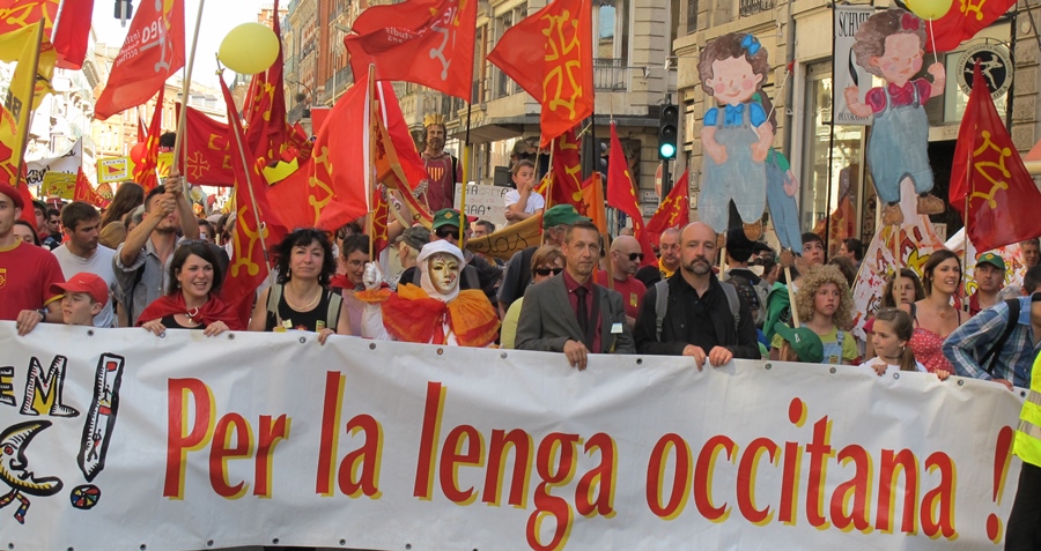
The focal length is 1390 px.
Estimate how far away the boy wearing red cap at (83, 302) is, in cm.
634.8
